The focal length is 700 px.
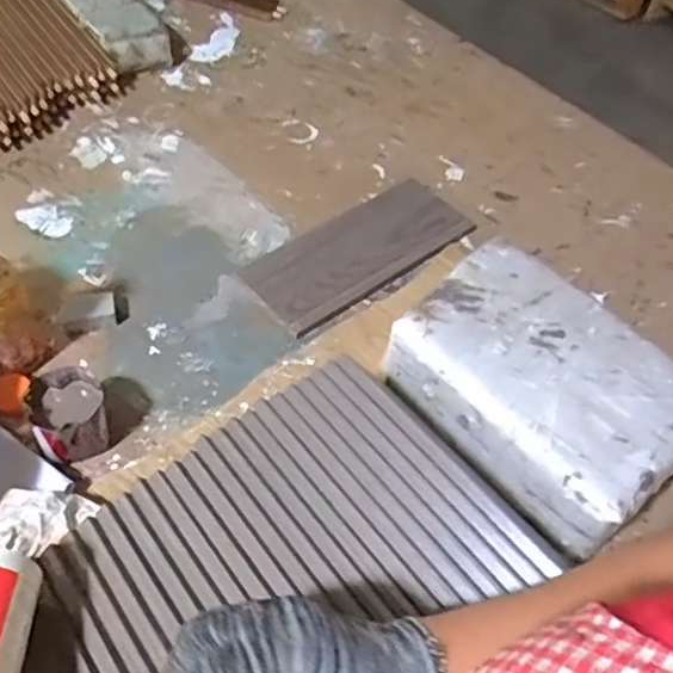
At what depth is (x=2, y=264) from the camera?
1.997 feet

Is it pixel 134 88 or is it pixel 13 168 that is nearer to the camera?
pixel 13 168

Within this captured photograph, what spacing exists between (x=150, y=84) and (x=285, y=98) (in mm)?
203

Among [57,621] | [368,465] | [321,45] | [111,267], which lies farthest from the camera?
[321,45]

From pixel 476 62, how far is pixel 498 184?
299 mm

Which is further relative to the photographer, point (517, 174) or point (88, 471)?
point (517, 174)

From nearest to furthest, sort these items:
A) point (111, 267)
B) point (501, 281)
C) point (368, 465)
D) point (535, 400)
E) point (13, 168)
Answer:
point (368, 465), point (535, 400), point (501, 281), point (111, 267), point (13, 168)

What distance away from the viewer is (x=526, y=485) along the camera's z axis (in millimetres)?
613

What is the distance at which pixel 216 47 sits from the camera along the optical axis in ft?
3.745

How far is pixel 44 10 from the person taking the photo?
1028 mm

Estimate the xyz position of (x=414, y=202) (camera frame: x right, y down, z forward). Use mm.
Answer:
(103, -177, 918)

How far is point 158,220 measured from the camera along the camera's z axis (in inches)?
34.28

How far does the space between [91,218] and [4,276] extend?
263 mm

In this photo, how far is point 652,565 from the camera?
15.34 inches

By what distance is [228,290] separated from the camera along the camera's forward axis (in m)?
0.808

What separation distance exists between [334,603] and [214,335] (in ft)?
1.199

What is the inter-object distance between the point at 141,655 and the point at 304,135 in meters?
0.766

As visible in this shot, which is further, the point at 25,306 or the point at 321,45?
the point at 321,45

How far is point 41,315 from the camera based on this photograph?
0.751 meters

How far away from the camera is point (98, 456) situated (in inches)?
26.09

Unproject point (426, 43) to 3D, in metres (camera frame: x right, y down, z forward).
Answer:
(0.158, -0.515, 1.223)

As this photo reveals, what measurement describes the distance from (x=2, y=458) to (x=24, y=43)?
64.5cm

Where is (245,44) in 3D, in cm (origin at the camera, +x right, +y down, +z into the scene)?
(-15.2, -48.7, 116.4)
